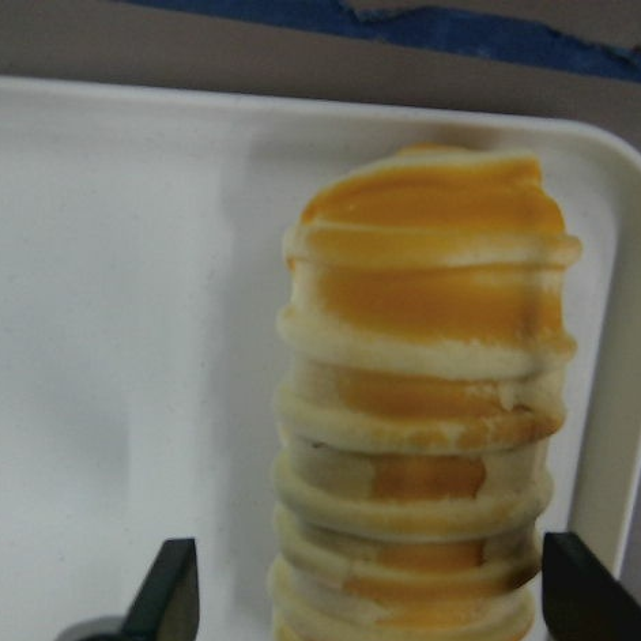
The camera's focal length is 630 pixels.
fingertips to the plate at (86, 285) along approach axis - 1.0 cm
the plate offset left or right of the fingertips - 7.2 cm left
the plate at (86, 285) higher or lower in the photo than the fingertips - higher
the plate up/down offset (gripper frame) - 6.8 cm up
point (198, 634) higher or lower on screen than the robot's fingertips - lower
